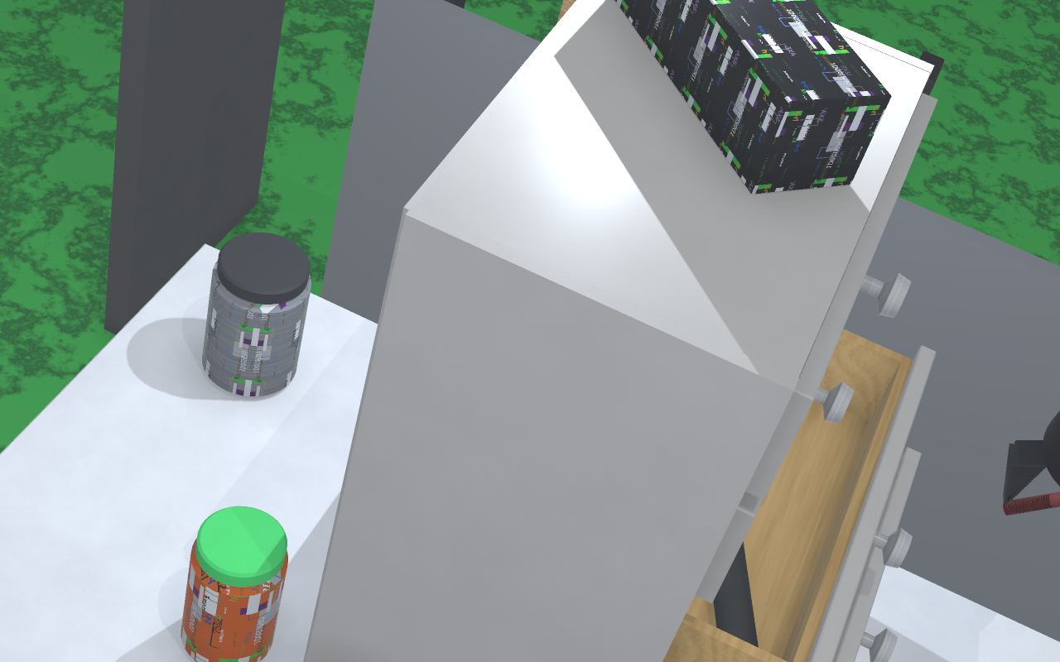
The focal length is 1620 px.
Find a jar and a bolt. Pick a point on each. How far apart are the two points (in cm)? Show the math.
Jar: at (234, 586), depth ≈ 111.9 cm
Bolt: at (1032, 504), depth ≈ 128.2 cm
Difference in the image plane ≈ 60.3 cm
Depth difference = 128.2 - 111.9 = 16.3 cm
Straight-line distance = √(difference in the image plane² + depth difference²) = √(60.3² + 16.3²) = 62.5 cm
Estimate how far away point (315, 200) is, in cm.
292.8
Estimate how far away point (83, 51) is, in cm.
308.7
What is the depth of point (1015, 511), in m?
1.291
